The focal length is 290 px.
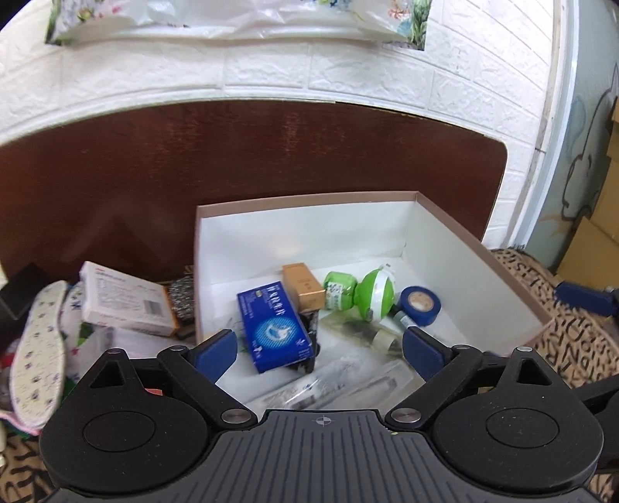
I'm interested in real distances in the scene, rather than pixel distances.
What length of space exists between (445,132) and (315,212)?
0.763ft

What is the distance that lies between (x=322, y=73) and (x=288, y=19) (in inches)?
3.50

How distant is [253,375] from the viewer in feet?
0.877

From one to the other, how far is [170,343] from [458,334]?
0.348m

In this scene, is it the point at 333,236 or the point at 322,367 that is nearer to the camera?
the point at 322,367

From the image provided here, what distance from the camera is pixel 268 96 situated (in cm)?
27.8

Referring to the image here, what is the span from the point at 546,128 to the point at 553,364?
552 millimetres

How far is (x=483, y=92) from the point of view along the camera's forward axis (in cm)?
39.8

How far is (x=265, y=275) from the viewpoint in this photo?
39.7cm

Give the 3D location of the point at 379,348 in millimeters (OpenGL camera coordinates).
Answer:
(64, -94, -305)

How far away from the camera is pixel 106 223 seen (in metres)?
0.276

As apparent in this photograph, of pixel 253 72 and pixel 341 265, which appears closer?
pixel 253 72

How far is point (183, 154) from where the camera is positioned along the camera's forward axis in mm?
275

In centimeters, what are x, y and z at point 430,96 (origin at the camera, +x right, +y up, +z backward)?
(16.9, 25.7, -37.2)

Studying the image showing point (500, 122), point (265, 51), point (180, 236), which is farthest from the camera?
point (500, 122)

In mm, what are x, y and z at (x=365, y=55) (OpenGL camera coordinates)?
(58, 272, -305)

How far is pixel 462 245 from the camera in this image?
0.332 meters

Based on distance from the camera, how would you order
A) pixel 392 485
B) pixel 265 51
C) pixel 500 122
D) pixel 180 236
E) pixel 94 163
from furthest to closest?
1. pixel 500 122
2. pixel 180 236
3. pixel 265 51
4. pixel 94 163
5. pixel 392 485

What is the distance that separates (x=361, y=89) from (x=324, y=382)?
0.355 metres

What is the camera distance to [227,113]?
0.269 meters

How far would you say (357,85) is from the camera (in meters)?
0.328

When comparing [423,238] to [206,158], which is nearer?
[206,158]

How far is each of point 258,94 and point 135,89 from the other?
0.484 feet
